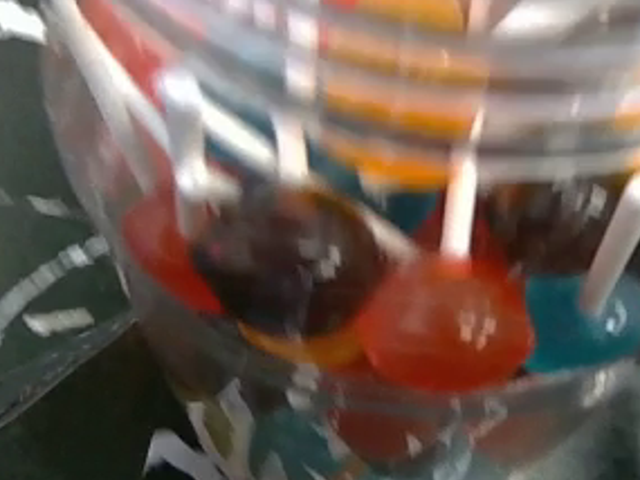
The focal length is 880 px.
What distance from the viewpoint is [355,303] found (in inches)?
3.05

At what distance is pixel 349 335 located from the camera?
0.260 ft

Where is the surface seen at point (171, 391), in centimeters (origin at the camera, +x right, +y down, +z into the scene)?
(-2.5, 2.6, 15.5)

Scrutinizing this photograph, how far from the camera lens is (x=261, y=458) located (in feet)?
0.405

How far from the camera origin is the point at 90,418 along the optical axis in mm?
122

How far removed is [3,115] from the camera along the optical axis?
0.190 m

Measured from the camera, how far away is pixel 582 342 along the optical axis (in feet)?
0.269

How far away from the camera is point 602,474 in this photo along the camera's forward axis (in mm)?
155

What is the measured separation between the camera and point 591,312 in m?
0.081

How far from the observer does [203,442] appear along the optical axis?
15.3 centimetres
